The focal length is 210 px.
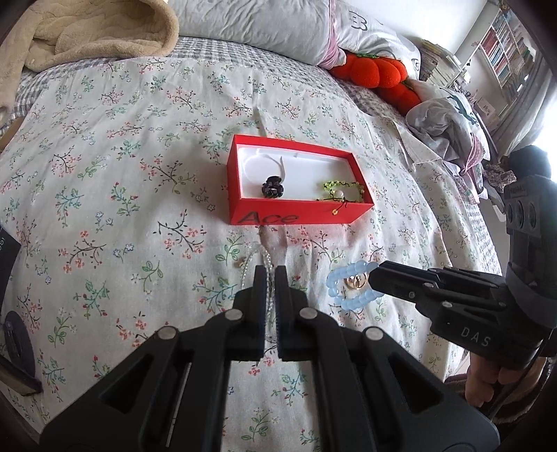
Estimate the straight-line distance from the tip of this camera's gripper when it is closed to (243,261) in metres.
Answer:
0.101

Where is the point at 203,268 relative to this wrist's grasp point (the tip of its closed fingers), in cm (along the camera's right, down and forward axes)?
(-6.7, 1.5, 7.7)

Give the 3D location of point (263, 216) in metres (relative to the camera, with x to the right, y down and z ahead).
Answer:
(-0.007, -0.003, 0.234)

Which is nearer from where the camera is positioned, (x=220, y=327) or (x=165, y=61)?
(x=220, y=327)

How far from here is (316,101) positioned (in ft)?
1.431

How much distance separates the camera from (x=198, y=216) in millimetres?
231

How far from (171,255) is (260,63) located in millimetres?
500

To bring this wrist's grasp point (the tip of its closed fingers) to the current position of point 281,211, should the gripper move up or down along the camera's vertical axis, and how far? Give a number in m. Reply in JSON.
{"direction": "up", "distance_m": 0.043}

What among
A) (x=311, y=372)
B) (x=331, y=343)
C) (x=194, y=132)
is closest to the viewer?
(x=331, y=343)

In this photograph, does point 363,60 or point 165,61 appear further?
point 363,60

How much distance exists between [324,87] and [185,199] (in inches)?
19.29

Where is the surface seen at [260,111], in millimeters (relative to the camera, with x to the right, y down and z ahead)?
(-18, -212, 383)

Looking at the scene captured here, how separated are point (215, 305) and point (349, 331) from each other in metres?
0.152

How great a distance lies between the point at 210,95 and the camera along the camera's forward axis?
1.153ft

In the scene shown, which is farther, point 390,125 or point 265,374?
point 390,125

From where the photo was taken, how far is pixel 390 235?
326 mm

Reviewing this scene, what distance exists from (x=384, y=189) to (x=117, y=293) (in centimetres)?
45.8

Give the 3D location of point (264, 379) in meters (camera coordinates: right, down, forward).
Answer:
(-0.005, 0.154, 0.163)

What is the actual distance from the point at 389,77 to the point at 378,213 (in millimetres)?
662

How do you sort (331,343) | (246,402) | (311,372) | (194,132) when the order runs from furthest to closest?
(194,132), (311,372), (246,402), (331,343)

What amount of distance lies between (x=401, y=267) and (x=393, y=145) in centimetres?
50.7

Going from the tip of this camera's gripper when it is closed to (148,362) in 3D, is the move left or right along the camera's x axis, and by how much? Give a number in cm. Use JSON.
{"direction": "left", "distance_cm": 4.1}

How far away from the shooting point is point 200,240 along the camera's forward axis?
21.9 centimetres

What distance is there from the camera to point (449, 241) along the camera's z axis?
0.391m

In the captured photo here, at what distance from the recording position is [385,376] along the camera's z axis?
0.143 ft

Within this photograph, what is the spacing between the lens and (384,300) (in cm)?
25.6

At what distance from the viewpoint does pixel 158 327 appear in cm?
16.1
